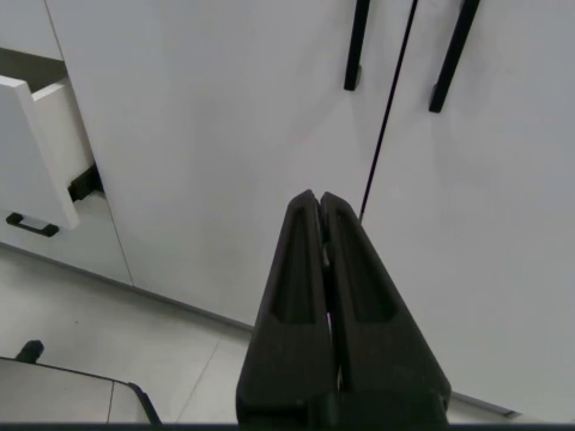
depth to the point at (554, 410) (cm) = 61.7
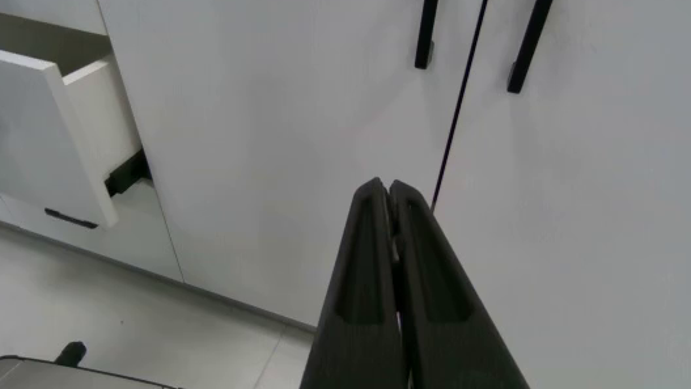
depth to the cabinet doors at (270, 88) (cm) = 45.6
